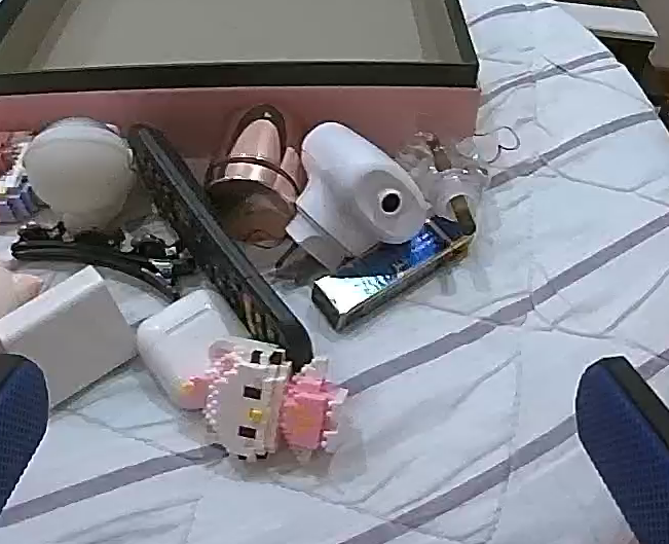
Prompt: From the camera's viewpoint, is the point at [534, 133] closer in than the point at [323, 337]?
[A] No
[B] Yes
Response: [A]

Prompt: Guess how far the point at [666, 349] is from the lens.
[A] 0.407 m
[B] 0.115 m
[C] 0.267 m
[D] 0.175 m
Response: [C]

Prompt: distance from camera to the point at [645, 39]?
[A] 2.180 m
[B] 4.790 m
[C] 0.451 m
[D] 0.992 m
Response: [D]

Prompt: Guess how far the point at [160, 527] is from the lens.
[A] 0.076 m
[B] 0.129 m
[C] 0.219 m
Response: [C]

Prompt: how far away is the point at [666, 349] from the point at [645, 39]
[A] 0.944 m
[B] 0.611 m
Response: [A]

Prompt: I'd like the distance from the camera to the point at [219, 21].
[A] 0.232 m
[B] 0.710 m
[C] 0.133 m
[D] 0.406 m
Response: [D]

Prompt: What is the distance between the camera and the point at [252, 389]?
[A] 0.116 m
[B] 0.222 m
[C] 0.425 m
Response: [B]

